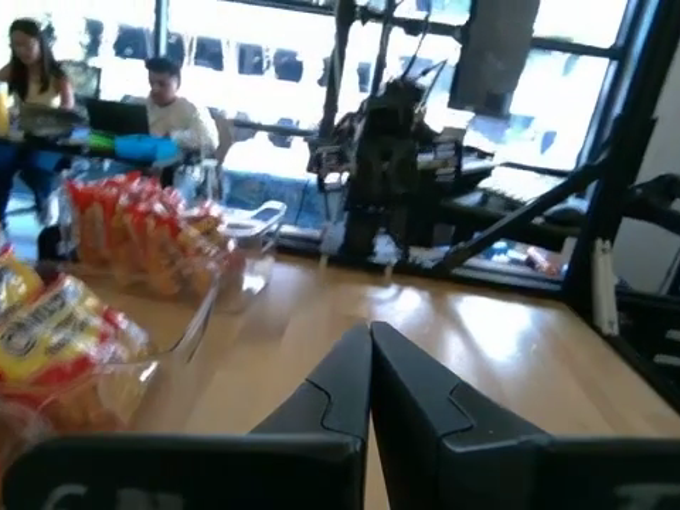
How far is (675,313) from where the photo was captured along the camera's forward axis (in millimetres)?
746

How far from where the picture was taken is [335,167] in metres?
0.60

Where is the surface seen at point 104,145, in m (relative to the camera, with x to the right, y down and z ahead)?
(-0.999, -0.464, 1.896)

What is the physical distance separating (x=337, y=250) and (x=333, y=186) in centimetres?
17.3

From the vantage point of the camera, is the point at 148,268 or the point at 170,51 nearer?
the point at 148,268

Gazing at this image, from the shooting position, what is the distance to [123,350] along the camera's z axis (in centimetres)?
34.9

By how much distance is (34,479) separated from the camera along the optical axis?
1.37 inches

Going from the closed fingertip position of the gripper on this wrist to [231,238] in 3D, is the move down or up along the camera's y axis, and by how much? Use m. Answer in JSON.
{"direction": "up", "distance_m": 0.041}

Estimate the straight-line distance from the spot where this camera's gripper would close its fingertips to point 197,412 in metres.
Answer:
0.30

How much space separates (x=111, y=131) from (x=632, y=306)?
7.142 feet

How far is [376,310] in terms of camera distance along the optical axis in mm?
615

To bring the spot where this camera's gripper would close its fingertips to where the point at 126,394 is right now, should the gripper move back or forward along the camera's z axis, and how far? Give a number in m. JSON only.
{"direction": "forward", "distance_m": 0.218}

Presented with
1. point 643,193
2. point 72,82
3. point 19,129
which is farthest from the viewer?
point 72,82

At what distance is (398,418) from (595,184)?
756 mm

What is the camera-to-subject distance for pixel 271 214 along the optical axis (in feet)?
2.21

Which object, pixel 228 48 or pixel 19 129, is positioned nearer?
pixel 19 129

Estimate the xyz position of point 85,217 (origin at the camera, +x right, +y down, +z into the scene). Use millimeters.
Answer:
(-301, -44, 529)

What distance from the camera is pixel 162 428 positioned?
33.8 centimetres

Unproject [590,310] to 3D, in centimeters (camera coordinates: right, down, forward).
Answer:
(38.8, 8.7, 72.4)

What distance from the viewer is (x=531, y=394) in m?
0.47

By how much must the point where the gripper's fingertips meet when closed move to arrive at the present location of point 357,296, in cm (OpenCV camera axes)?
(1.8, 3.9, 53.9)

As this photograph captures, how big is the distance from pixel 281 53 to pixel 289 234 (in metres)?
2.73

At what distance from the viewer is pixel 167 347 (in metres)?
0.45

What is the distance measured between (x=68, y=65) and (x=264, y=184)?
1.53m

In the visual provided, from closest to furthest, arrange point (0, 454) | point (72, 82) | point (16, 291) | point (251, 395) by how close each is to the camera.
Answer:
point (0, 454) → point (16, 291) → point (251, 395) → point (72, 82)

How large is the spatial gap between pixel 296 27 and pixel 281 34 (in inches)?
4.58

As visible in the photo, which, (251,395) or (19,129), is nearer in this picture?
(251,395)
